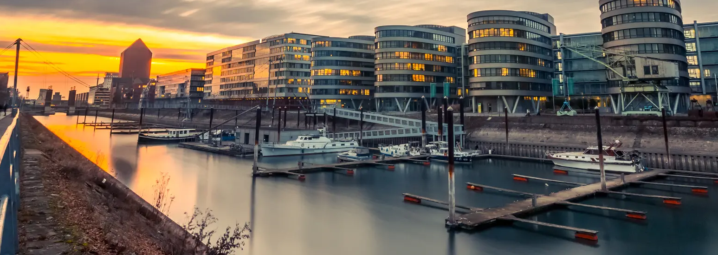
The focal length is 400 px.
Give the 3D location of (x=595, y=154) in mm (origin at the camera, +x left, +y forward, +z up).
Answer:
(-29655, 46957, -3383)

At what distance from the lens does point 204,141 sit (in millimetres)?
82863

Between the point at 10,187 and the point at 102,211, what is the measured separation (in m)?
13.7

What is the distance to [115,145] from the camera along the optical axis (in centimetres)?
7976

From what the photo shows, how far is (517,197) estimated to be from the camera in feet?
112

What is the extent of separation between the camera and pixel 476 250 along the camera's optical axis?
22.3m

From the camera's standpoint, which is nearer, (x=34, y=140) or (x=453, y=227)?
(x=453, y=227)

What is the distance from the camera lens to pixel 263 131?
7771 cm

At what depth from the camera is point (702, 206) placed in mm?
28830

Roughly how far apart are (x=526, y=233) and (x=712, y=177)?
28591 mm

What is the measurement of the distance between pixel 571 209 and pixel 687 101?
60.1 metres

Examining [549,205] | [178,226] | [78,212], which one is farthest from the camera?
[549,205]

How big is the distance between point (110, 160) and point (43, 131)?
10088 mm

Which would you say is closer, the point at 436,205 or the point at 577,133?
the point at 436,205

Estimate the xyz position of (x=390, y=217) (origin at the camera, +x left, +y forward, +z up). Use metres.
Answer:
(-2.48, 29.89, -6.66)

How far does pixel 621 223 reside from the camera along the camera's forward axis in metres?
25.5

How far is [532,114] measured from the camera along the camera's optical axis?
216 ft

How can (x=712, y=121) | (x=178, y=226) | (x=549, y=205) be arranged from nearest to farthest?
1. (x=178, y=226)
2. (x=549, y=205)
3. (x=712, y=121)

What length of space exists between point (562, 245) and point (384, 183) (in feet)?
72.1

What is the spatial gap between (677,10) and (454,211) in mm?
68797

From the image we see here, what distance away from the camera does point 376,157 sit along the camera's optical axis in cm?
6137

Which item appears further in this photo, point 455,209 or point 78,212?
point 455,209

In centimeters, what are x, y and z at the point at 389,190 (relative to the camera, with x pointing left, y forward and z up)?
(-320, 3897, -609)
